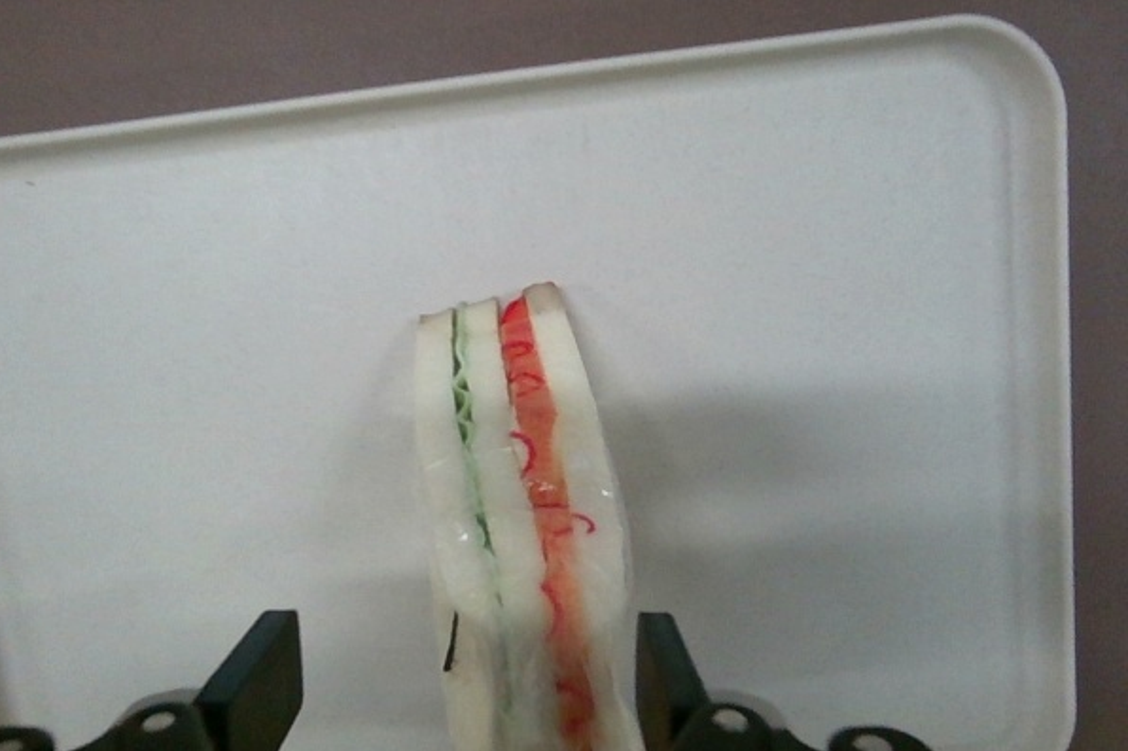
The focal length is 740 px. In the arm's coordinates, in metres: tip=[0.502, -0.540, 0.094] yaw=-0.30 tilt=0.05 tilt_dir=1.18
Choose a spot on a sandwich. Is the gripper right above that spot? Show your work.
Sandwich: pixel (519, 562)
Spot straight below the gripper: (476, 616)
Offset right in the picture ≈ 0.010 m
Offset up in the picture ≈ 0.011 m
Picture right, in the arm's axes = (cos(yaw), sin(yaw)) = (cos(-0.30), sin(-0.30)) = (0.955, -0.296)
Picture up, in the arm's axes = (-sin(yaw), cos(yaw)) = (0.296, 0.955)
Move = offset right · picture right + offset up · picture up = 0.010 · (0.955, -0.296) + 0.011 · (0.296, 0.955) = (0.013, 0.008) m
Target = tip + move = (0.502, -0.540) + (0.013, 0.008) = (0.515, -0.532) m
Distance to move = √(0.013² + 0.008²) = 0.015 m
Lined up (within 0.02 m)? 0.015 < 0.02, so yes
